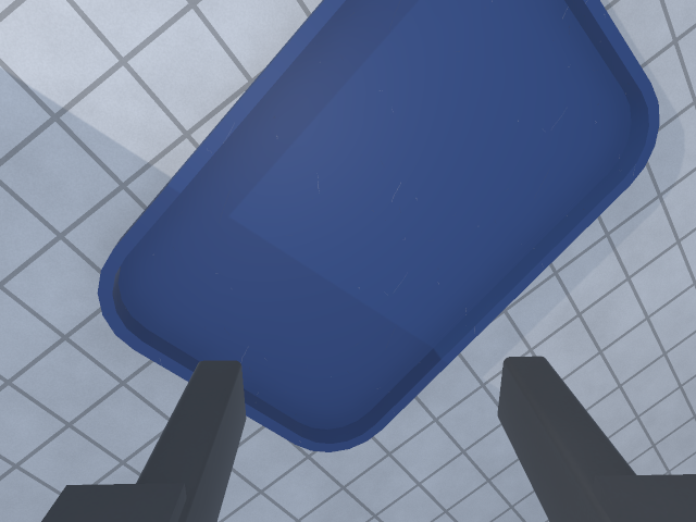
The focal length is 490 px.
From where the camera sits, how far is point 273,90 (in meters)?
0.200

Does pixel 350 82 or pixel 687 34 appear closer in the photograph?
pixel 350 82

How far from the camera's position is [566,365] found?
0.968 ft

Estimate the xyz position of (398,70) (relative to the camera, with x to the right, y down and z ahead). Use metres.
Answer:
(0.022, -0.082, 0.208)

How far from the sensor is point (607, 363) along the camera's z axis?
302 millimetres

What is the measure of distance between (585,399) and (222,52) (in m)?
0.288

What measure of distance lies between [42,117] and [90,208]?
1.51 inches

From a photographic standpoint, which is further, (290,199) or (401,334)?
(401,334)

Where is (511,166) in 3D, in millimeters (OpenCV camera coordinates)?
(79, -46, 236)

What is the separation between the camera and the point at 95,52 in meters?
0.185

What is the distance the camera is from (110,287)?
204mm

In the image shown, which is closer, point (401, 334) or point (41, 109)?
point (41, 109)

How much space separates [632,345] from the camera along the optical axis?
301 mm

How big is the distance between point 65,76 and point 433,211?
0.537ft

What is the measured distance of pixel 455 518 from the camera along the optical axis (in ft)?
1.061

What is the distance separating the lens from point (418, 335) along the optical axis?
0.260m

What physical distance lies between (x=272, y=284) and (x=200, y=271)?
0.109 ft

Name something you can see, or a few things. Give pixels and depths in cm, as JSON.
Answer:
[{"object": "tray", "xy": [381, 202], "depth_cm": 22.8}]
